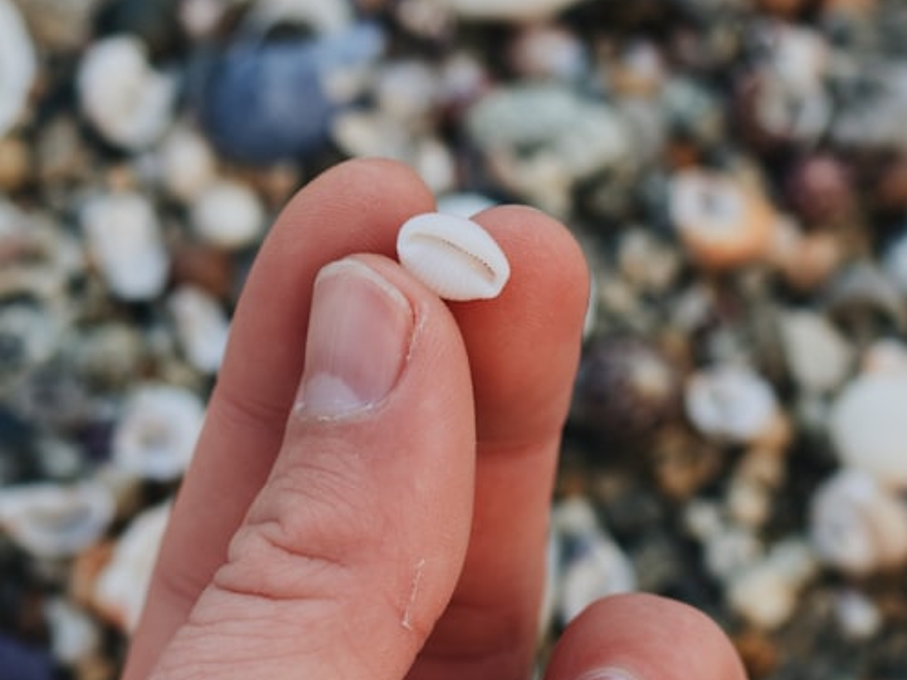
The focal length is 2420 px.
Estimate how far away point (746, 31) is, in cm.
42.5
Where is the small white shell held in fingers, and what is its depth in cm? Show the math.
Position in the image: (452, 256)
Opposite edges: (399, 231), (505, 280)
Span in the image = √((505 - 399)² + (280 - 231)²) = 117 px
True span ≈ 1.3 cm
Distance from the camera = focal length × true span / span in the image = 2420 × 1.3 / 117 = 26.9 cm
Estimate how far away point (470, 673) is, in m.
0.298
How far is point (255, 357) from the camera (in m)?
0.274
